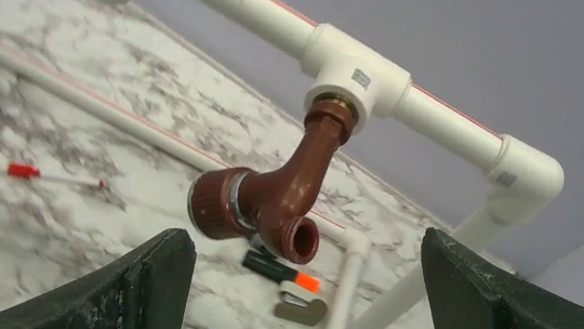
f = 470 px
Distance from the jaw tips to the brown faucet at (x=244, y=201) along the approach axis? roughly 2.1 inches
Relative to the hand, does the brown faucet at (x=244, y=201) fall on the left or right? left
